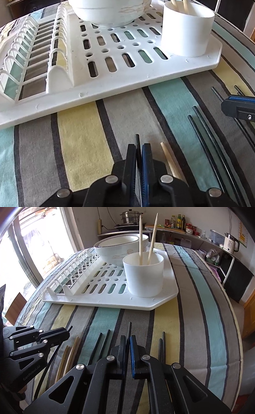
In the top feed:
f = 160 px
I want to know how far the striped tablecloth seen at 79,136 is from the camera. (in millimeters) I'd say 139 mm.
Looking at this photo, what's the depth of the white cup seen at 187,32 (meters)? That's 0.162 m.
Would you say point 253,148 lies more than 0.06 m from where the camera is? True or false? True
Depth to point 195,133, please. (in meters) I'd estimate 0.139 m.
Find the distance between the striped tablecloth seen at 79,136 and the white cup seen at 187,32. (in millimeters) Best guess: 164 mm.
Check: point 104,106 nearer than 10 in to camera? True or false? True
